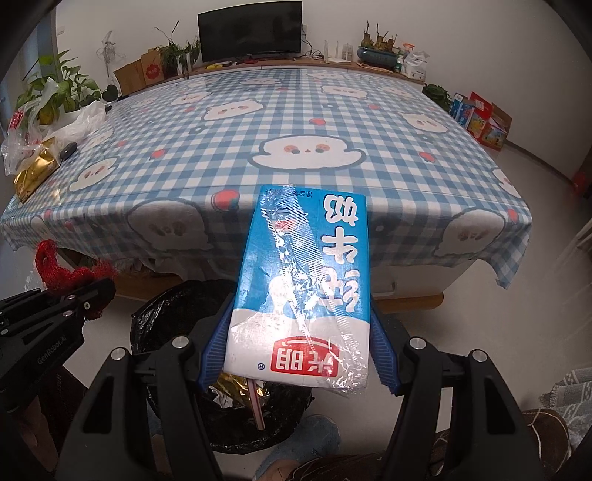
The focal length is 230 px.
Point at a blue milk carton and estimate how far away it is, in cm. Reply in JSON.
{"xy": [300, 314], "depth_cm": 9.9}
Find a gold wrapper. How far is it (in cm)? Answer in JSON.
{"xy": [233, 386], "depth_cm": 39.3}
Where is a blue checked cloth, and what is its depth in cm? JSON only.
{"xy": [167, 181], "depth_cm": 21.1}
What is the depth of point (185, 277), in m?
0.393
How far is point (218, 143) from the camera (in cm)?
25.4
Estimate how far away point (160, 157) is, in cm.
24.2
